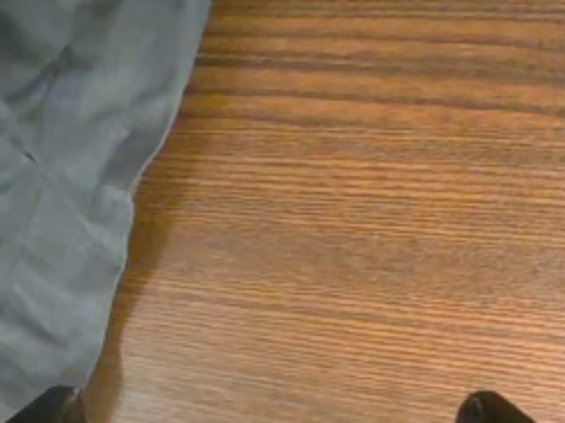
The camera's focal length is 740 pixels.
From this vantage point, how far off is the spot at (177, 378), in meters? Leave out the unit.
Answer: 0.295
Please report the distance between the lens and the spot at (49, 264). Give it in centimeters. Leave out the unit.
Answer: 28.4
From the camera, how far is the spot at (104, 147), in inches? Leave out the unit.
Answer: 10.2
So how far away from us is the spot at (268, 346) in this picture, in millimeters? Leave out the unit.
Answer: 279
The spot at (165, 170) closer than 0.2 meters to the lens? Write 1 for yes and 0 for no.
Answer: 0
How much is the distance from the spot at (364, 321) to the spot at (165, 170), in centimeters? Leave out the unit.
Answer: 9.2
